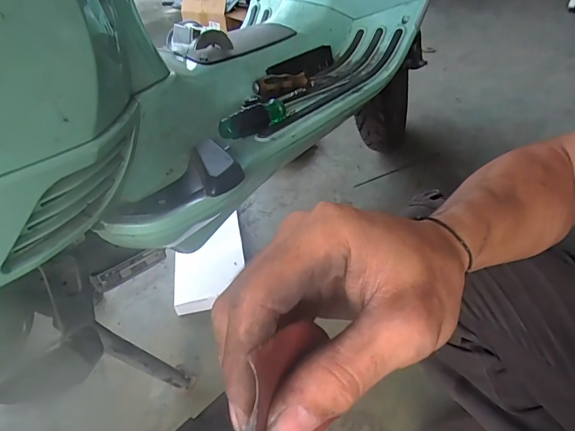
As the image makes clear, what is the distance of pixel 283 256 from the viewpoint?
14.7 cm

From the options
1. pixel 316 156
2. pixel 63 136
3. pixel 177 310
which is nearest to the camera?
pixel 63 136

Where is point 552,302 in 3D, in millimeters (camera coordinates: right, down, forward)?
(235, 77, 346)

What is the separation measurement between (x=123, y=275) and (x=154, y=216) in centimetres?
16.1

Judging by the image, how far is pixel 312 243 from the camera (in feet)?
0.49

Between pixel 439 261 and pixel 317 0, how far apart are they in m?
0.70

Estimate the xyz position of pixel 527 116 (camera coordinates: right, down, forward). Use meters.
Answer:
(0.824, -0.339, 1.328)

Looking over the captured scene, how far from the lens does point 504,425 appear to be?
448 millimetres

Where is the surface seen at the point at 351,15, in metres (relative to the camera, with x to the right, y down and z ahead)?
(0.125, -0.388, 0.754)

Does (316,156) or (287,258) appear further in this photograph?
(316,156)

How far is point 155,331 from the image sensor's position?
742 millimetres

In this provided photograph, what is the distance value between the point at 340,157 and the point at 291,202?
0.25 meters

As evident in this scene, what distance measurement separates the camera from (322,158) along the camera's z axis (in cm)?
117.1

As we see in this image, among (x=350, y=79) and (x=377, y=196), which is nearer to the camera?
(x=350, y=79)

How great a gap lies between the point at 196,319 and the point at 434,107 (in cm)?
103.0

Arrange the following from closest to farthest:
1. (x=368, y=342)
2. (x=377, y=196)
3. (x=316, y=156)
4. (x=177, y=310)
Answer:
(x=368, y=342) → (x=177, y=310) → (x=377, y=196) → (x=316, y=156)

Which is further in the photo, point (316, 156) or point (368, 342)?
point (316, 156)

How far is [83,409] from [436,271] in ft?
2.12

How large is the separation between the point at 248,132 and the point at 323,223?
371mm

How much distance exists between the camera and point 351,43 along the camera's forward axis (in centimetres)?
75.8

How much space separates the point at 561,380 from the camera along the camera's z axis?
13.69 inches

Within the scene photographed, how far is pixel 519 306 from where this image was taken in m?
0.34

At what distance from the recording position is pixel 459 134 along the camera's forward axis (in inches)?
48.42
